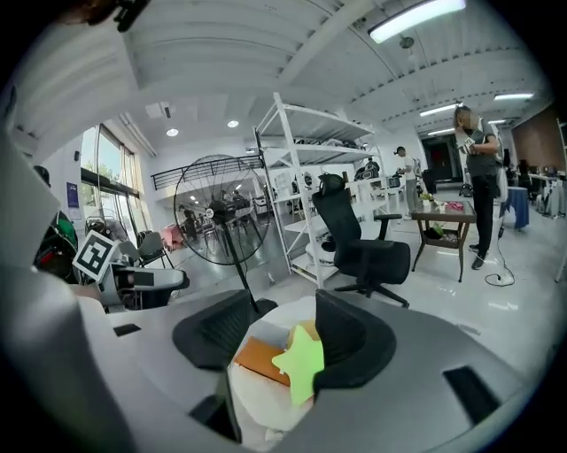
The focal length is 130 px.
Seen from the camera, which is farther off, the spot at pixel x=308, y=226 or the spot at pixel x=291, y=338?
The spot at pixel x=308, y=226
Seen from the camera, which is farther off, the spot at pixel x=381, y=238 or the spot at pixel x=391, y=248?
The spot at pixel x=381, y=238
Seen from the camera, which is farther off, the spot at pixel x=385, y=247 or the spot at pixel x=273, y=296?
The spot at pixel x=273, y=296
